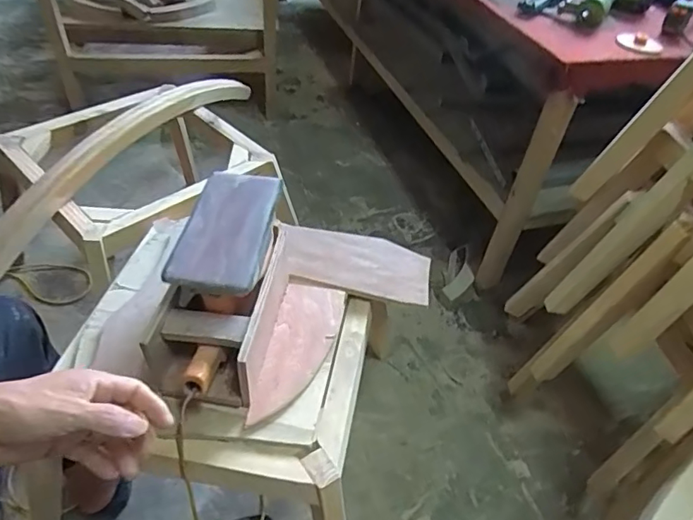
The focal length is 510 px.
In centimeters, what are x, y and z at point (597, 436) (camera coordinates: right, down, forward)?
(59.0, 41.7, 117.5)

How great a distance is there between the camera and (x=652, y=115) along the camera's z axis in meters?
0.889

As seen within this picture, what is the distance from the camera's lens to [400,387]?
1223 millimetres

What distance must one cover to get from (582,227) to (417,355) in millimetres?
503

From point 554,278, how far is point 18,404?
0.983 metres

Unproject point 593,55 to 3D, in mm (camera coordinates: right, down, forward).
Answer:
(489, -405, 997)

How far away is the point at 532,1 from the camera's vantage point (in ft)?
3.758

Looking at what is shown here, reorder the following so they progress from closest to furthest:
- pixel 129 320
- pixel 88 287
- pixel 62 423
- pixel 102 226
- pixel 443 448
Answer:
1. pixel 62 423
2. pixel 129 320
3. pixel 102 226
4. pixel 443 448
5. pixel 88 287

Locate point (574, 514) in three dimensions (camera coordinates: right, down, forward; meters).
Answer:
(0.470, 0.524, 1.027)

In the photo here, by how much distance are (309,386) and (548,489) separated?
0.661 m

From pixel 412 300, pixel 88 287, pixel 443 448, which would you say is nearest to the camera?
pixel 412 300

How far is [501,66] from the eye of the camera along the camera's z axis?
5.343 ft

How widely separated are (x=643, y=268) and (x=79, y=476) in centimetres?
103.9

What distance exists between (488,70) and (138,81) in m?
1.257

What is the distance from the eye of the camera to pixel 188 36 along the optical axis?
1800 mm

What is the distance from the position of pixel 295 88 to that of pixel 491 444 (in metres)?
1.822

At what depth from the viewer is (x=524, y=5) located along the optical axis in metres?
1.147

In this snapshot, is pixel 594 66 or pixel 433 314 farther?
pixel 433 314

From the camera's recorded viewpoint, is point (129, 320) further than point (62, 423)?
Yes

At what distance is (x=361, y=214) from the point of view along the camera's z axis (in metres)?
1.713

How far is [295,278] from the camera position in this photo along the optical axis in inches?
35.06

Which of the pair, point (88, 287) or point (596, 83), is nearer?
point (596, 83)

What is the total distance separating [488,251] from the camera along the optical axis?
1343 mm
